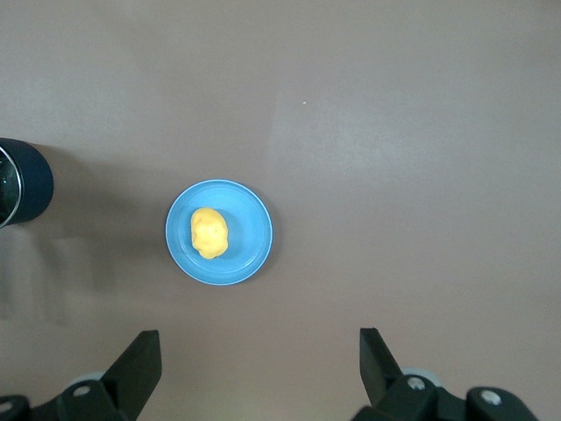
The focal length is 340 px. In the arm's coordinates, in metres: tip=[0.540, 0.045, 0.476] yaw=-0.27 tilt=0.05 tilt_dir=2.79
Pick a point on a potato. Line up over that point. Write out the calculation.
Potato: pixel (209, 231)
Spot straight below the gripper: (287, 215)
Error right in the image ≈ -0.134 m
Error up in the image ≈ -0.021 m
Image right, in the arm's axes = (cos(yaw), sin(yaw)) = (cos(-0.27), sin(-0.27)) = (0.964, -0.267)
Image up, in the arm's axes = (-sin(yaw), cos(yaw)) = (0.267, 0.964)
Move = error right × image right + error up × image up = -0.134 × (0.964, -0.267) + (-0.021) × (0.267, 0.964) = (-0.135, 0.016) m
Goal = tip + move = (0.540, 0.045) + (-0.135, 0.016) = (0.405, 0.061) m
Length of the move = √((-0.135)² + 0.016²) = 0.136 m
Lined up before moving (within 0.02 m)? 0.136 ≥ 0.02, so no
